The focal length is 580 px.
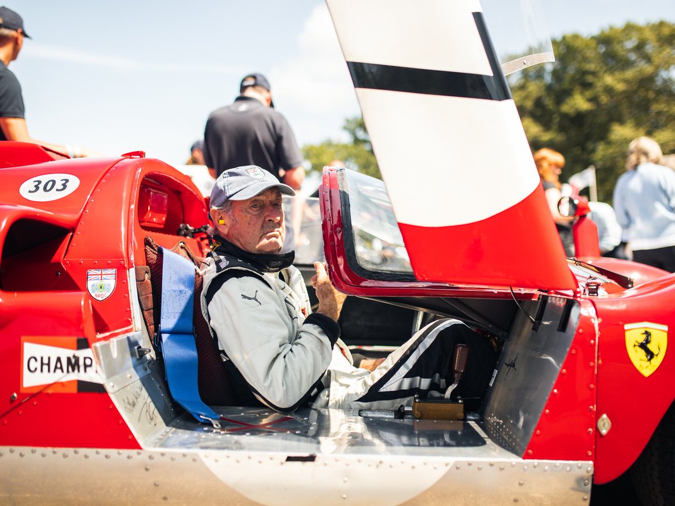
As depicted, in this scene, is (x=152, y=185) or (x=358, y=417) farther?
(x=152, y=185)

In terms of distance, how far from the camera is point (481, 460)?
5.95ft

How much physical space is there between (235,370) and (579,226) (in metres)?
2.58

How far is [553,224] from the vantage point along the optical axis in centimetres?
182

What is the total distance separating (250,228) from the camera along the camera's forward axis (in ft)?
8.10

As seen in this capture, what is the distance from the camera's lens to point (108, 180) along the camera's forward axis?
91.5 inches

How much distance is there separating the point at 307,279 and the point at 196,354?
6.46 feet

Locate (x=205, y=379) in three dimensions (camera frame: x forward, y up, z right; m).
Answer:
(2.33, -0.51, -0.53)

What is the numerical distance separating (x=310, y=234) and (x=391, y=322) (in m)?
1.17

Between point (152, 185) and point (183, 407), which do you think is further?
point (152, 185)

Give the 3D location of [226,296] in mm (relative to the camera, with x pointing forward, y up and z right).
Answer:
(2219, -165, -424)

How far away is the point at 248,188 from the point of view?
2.43m

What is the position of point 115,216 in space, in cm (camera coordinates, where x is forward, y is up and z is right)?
(222, 14, -84)

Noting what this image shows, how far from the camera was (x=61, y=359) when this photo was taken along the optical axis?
1875 mm

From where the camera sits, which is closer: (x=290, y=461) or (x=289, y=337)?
(x=290, y=461)

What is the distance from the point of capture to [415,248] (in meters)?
1.81

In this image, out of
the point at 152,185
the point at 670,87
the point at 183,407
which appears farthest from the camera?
the point at 670,87

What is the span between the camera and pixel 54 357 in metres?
1.88

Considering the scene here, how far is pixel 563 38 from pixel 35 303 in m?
43.6

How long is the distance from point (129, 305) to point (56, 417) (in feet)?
1.54

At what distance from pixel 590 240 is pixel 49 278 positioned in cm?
319

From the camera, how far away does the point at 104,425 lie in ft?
6.20

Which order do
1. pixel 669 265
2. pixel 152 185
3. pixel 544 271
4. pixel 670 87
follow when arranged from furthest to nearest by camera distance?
pixel 670 87 > pixel 669 265 > pixel 152 185 > pixel 544 271
